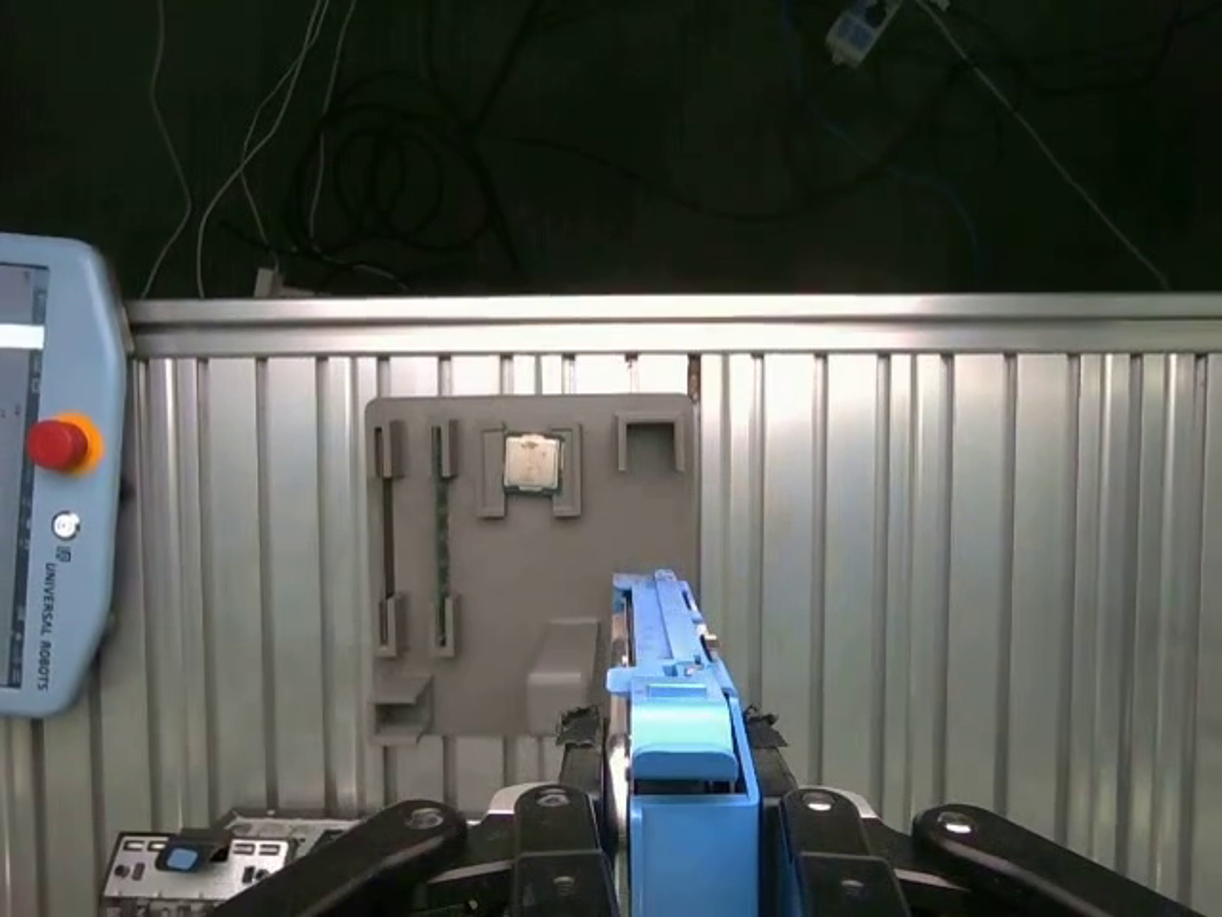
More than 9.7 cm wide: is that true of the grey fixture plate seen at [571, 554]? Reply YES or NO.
YES.
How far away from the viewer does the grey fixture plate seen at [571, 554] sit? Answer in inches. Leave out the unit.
18.7
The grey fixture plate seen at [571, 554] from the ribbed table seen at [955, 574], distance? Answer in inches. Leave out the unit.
9.6
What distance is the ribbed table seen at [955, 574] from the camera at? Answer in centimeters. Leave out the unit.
47.8
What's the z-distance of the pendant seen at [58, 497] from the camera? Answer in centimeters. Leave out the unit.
45.4
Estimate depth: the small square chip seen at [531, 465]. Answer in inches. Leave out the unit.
18.2
